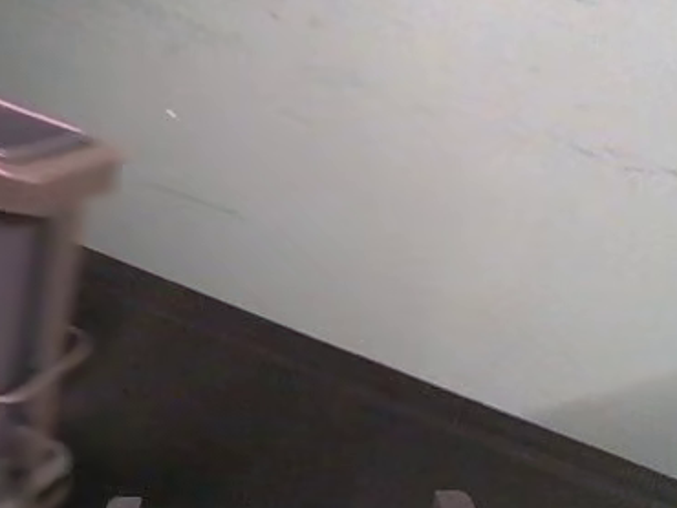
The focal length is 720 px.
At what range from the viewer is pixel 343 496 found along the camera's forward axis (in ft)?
1.22

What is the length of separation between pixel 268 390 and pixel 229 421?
0.04m

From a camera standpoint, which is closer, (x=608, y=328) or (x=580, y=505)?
(x=580, y=505)

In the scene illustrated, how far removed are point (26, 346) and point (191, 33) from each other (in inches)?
22.46

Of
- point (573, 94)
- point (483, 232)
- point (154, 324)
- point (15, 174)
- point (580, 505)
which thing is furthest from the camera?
point (483, 232)

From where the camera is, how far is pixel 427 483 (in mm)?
401

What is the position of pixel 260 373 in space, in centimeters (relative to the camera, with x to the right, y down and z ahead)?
(-4.9, 7.4, 44.3)

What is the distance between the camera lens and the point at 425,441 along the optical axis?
433 mm

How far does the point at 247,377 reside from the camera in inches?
17.11

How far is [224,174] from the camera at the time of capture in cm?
78.9

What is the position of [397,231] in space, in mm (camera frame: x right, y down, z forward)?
(60, -24, 773)

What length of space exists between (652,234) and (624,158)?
80 millimetres

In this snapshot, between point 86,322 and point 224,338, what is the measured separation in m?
0.09

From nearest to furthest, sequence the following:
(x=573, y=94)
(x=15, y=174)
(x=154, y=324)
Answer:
1. (x=15, y=174)
2. (x=154, y=324)
3. (x=573, y=94)

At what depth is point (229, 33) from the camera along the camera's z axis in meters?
0.74

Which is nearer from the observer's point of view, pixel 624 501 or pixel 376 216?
pixel 624 501

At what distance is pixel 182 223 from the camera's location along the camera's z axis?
0.82 metres

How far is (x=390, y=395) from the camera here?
0.46m

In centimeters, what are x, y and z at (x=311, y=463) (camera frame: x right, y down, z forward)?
(-1.5, 11.1, 38.4)

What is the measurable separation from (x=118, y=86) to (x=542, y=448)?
575 mm

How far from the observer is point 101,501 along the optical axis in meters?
0.31

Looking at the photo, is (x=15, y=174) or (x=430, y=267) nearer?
(x=15, y=174)

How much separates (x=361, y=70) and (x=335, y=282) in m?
0.23
